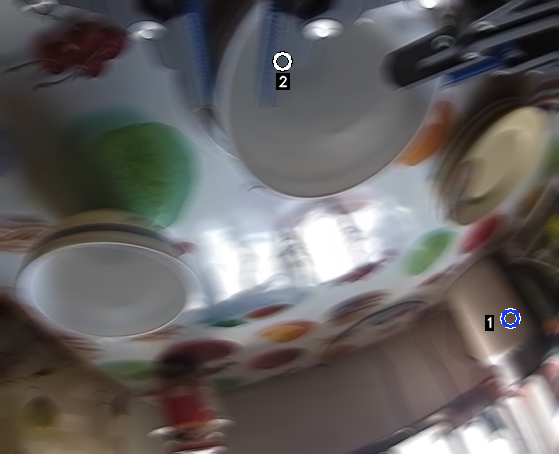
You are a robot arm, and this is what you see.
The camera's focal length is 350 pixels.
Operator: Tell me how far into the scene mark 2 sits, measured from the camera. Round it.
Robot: about 4 inches
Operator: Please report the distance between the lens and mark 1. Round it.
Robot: about 18 inches
